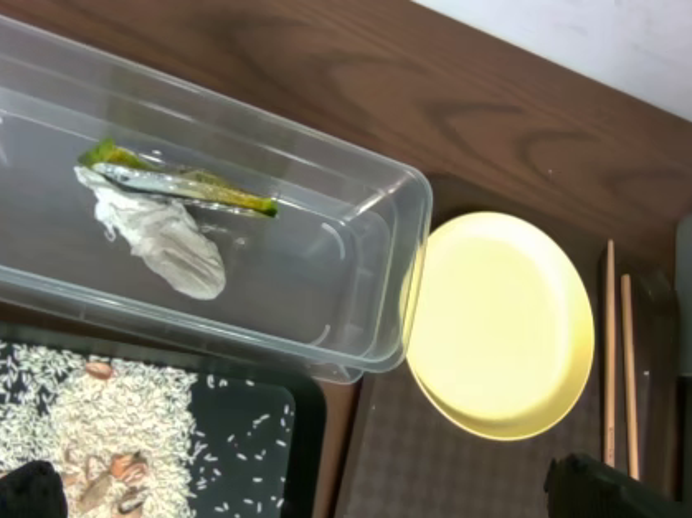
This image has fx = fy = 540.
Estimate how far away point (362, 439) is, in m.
0.40
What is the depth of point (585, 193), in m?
0.51
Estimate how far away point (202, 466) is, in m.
0.37
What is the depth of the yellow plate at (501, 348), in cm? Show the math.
Real size ≈ 18.4 cm
Edge pixels: (485, 435), (525, 223)
Size in pixels = √((525 − 485)² + (435 − 223)²) = 216 px
Distance = focal length × real size ÷ size in pixels = 540 × 18.4 ÷ 216 = 46.0 cm
